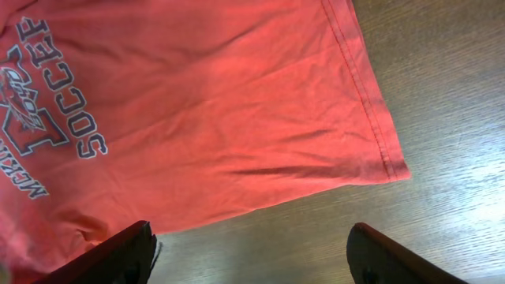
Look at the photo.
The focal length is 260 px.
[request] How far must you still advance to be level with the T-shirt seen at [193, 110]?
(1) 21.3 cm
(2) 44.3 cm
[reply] 1
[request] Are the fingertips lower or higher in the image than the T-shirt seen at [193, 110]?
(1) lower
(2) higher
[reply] 1
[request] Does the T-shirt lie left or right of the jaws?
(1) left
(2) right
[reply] 1
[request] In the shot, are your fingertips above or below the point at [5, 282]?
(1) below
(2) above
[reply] 2
